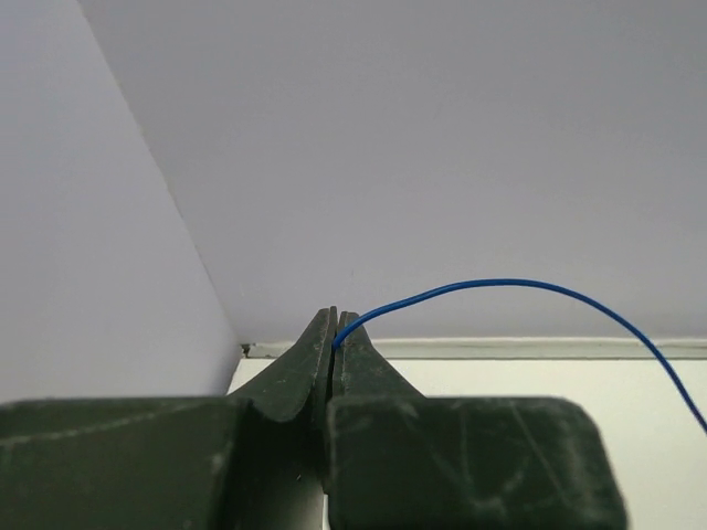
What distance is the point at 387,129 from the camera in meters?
0.471

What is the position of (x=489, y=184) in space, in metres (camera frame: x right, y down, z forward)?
(0.154, -0.100, 0.499)

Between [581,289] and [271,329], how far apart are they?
1.523ft

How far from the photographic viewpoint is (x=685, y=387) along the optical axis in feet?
1.796

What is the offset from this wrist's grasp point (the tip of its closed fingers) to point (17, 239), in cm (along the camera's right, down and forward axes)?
(-26.4, -4.2, 19.0)

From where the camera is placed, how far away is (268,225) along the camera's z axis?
1.872ft

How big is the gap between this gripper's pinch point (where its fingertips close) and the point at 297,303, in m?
0.515

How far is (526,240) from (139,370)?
1.581 ft

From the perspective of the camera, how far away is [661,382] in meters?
0.558

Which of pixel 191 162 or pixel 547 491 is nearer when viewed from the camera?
pixel 547 491

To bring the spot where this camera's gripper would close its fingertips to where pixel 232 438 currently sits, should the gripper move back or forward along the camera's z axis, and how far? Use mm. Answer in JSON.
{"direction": "back", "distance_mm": 114}

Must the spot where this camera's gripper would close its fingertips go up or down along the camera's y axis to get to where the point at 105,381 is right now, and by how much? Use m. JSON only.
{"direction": "down", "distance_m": 0.093}

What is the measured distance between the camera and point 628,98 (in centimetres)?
42.4

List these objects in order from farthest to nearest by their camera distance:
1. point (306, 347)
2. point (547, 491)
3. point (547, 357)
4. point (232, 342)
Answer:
point (232, 342) → point (547, 357) → point (306, 347) → point (547, 491)

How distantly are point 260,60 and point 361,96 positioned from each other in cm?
10.9

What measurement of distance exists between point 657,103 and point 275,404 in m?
0.506

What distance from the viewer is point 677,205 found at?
0.489m

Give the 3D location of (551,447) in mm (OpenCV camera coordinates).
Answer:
(14, 13, 31)

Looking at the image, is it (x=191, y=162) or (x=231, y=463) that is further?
(x=191, y=162)

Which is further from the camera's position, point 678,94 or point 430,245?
point 430,245

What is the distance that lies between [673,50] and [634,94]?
0.142ft

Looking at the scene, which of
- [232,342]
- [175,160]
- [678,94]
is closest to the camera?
[678,94]

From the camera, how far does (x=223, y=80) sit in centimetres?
45.5

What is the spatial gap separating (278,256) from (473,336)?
316mm

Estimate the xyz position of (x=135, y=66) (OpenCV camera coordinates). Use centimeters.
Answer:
(-23.3, -21.6, 45.1)

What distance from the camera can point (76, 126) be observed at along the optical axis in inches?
15.83

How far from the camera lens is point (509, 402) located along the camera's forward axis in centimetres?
3.3
